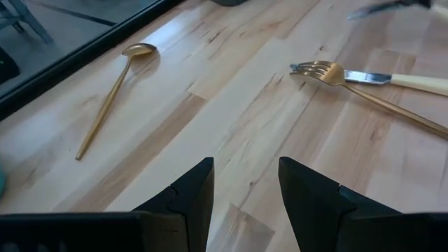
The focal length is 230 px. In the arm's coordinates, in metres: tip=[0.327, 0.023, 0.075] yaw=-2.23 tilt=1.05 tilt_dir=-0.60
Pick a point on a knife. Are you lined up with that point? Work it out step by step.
Knife: pixel (369, 77)
Going straight down, the gripper lands at: (251, 223)
Gap right in the image ≈ 0.140 m
Gap up in the image ≈ 0.144 m
Image right, in the arm's axes = (cos(yaw), sin(yaw)) = (cos(-2.23), sin(-2.23)) = (-0.612, -0.790)
Image up, in the arm's axes = (-sin(yaw), cos(yaw)) = (0.790, -0.612)
Move = gap right * image right + gap up * image up = 0.140 * (-0.612, -0.790) + 0.144 * (0.790, -0.612) = (0.028, -0.199) m
Goal = tip + move = (0.327, 0.023) + (0.028, -0.199) = (0.355, -0.176) m
Length of the move = sqrt(0.028^2 + (-0.199)^2) = 0.201 m
Lined up (within 0.02 m)? 0.201 >= 0.02, so no
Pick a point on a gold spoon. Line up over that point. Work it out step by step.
Gold spoon: pixel (110, 97)
Going straight down, the gripper lands at: (251, 223)
Gap right in the image ≈ -0.169 m
Gap up in the image ≈ 0.160 m
Image right, in the arm's axes = (cos(yaw), sin(yaw)) = (cos(-2.23), sin(-2.23)) = (-0.612, -0.790)
Image up, in the arm's axes = (-sin(yaw), cos(yaw)) = (0.790, -0.612)
Move = gap right * image right + gap up * image up = -0.169 * (-0.612, -0.790) + 0.160 * (0.790, -0.612) = (0.230, 0.036) m
Goal = tip + move = (0.327, 0.023) + (0.230, 0.036) = (0.557, 0.059) m
Length of the move = sqrt(0.230^2 + 0.036^2) = 0.233 m
Lined up to begin with (within 0.02 m)? 0.233 >= 0.02, so no
